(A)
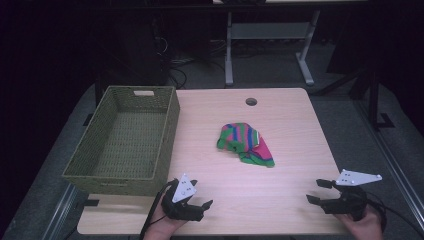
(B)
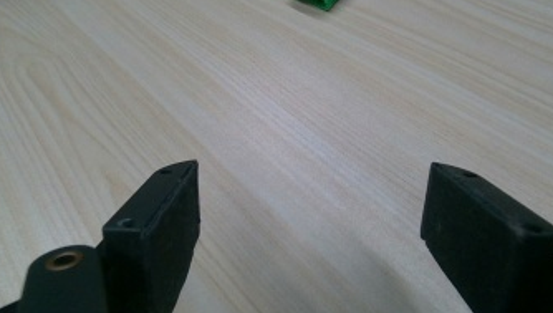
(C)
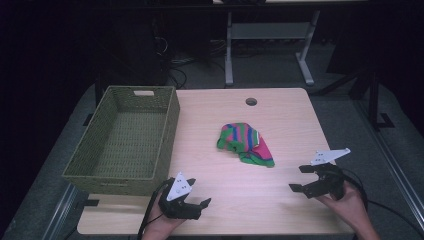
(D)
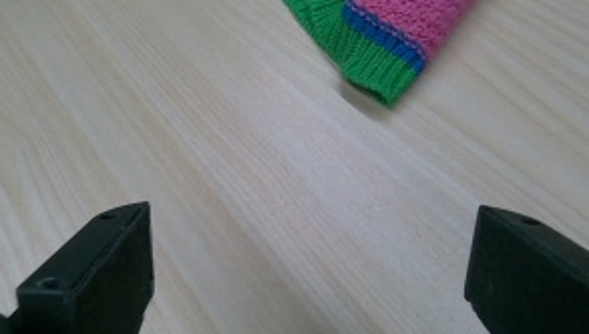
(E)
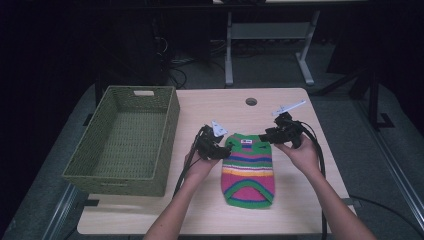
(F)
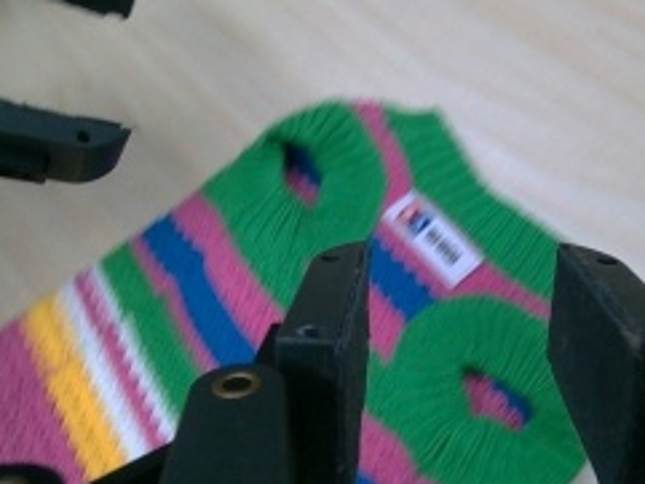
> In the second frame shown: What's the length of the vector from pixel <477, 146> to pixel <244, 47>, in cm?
About 12.1 centimeters
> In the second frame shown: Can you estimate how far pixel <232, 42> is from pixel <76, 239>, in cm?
About 12.1 centimeters
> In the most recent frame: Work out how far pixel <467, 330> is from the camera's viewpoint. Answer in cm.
About 18.6 centimeters
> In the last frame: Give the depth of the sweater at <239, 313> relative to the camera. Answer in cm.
About 20.8 centimeters
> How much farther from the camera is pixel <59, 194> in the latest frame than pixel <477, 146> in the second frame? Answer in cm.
11.9 centimeters
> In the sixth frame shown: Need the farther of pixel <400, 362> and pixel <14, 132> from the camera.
Pixel <400, 362>
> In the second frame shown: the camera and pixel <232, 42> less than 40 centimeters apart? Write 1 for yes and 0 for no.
1
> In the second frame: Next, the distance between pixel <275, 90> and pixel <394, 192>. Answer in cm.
About 7.3 centimeters
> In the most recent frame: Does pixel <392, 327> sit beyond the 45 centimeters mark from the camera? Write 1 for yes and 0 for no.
0
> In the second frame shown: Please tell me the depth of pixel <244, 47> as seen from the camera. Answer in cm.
About 19.0 centimeters
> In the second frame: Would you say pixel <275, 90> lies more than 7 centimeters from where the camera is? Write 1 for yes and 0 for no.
1
